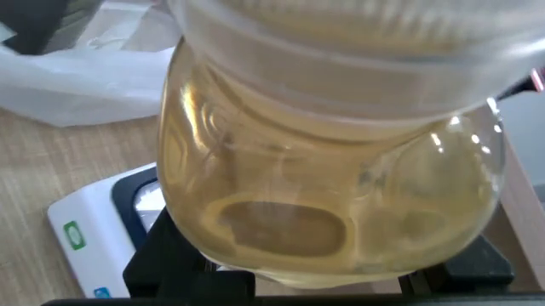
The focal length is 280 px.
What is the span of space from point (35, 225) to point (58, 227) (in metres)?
0.015

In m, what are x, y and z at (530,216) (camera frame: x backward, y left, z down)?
(-0.242, -0.225, 0.055)

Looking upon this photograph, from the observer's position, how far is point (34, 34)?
16.3cm

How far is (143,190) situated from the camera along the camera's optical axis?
17.3 cm

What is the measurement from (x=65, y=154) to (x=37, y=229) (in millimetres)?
54

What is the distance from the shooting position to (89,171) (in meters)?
0.207

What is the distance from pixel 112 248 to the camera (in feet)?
0.506

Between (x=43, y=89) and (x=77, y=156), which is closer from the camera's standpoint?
(x=43, y=89)

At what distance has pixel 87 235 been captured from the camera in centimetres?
15.9

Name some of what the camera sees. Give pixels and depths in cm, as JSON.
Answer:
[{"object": "scanner", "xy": [83, 244], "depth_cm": 16.2}]

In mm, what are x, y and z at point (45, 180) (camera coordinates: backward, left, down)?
(-183, 151, 18)

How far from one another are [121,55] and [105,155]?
0.265ft

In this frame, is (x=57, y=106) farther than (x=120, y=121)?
No

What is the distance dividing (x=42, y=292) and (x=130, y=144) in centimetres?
12.0

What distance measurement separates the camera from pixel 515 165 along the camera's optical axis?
0.240 metres

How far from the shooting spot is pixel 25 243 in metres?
0.164

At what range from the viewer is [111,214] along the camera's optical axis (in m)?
0.157
